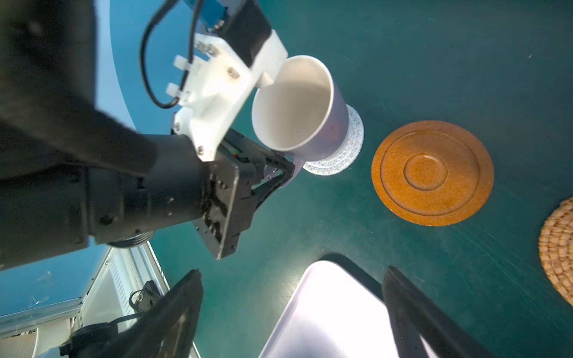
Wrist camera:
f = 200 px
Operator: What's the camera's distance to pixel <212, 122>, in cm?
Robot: Depth: 11.8 centimeters.
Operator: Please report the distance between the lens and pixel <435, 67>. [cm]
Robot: The depth is 24.8 centimeters.
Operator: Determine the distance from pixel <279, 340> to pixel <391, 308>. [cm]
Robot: Somewhere around 25.1 centimeters.
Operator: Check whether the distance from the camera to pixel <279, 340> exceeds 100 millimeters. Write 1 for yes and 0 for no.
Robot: 1
